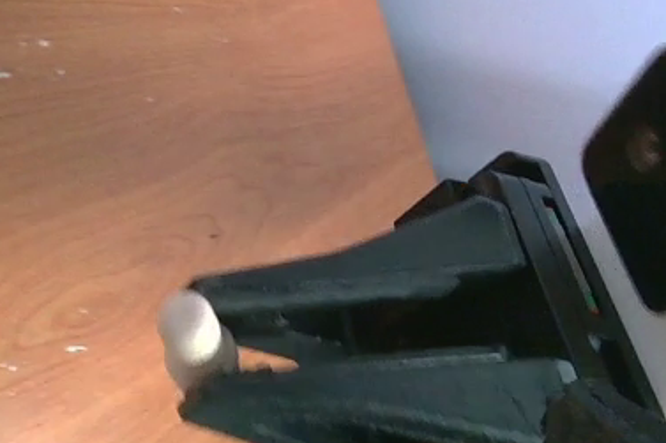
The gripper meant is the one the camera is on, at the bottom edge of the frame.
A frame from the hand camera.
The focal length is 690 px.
Is the pawn to your left, gripper-wise? Answer: Yes
tcp to the pawn along the approach axis, how far
Give it in cm. Answer: Roughly 3.5 cm
